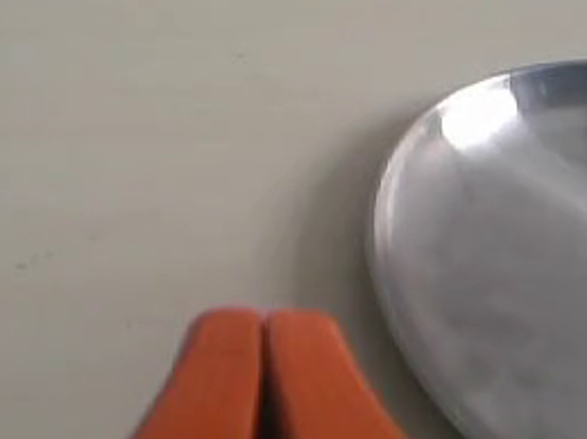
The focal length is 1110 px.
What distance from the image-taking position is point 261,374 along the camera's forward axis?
0.335 ft

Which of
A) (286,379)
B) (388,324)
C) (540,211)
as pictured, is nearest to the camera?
(286,379)

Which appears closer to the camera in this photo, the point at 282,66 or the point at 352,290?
the point at 352,290

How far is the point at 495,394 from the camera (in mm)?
343

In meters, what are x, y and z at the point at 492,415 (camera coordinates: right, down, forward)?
(0.058, 0.057, 0.336)

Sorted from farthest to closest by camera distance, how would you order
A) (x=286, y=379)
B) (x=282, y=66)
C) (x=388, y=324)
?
1. (x=282, y=66)
2. (x=388, y=324)
3. (x=286, y=379)

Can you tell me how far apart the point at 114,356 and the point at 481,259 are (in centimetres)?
13.0

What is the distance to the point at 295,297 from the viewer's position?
0.372m

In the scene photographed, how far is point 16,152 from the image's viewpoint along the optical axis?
0.414 metres

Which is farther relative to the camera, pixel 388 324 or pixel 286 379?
pixel 388 324

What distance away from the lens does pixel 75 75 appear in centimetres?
45.7

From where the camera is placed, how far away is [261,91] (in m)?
0.463

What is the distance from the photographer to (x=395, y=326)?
1.139 feet

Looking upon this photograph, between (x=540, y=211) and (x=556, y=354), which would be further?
(x=540, y=211)

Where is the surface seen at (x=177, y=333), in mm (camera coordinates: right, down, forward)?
(-36, 36, 354)

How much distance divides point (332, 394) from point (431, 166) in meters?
0.326

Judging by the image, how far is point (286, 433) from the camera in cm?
9.7

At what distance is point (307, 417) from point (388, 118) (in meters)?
0.369

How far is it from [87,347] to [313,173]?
11.9 cm

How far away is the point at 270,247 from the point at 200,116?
8.2cm

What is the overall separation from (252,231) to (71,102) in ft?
0.337

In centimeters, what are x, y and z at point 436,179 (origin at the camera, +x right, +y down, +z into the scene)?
(5.3, -1.5, 41.6)

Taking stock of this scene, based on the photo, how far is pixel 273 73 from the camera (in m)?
0.474
